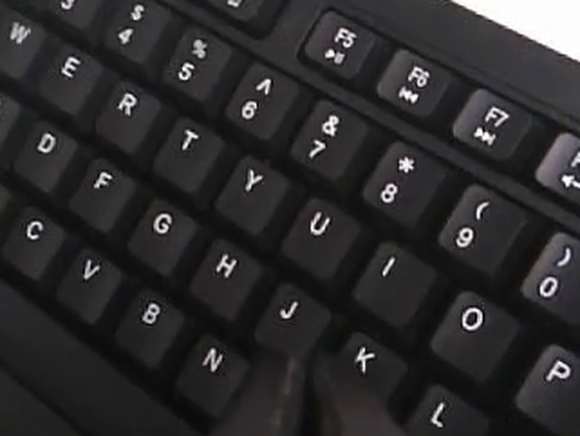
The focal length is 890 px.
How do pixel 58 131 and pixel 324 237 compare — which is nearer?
pixel 324 237

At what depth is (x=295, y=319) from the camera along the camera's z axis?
0.190 metres

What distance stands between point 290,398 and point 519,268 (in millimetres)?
88

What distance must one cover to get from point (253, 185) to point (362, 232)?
0.027m

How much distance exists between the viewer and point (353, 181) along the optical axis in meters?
0.191

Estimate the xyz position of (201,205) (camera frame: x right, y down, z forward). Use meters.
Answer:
(-0.020, -0.003, 0.203)

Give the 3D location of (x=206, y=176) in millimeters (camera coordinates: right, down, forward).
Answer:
(-19, -9, 201)

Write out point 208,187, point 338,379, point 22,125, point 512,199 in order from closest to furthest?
point 338,379 → point 512,199 → point 208,187 → point 22,125

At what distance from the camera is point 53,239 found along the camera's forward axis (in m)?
0.214

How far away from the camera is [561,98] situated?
0.180 m

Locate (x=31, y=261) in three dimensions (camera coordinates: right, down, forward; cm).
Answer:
(-6.2, 1.0, 21.5)

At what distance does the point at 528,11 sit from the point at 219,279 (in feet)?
0.308

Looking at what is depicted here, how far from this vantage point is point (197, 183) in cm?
20.2

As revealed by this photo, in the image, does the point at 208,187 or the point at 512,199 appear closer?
the point at 512,199

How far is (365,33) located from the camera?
0.631ft

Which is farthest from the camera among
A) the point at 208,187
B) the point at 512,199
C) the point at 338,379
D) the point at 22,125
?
the point at 22,125

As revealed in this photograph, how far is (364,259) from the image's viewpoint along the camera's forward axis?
0.188 m

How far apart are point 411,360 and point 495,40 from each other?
69mm

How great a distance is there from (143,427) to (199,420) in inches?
0.54

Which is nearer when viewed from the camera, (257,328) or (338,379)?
(338,379)

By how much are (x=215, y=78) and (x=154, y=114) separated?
0.056 ft

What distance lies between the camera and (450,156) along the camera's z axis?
0.186m

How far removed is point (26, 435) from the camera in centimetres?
21.6
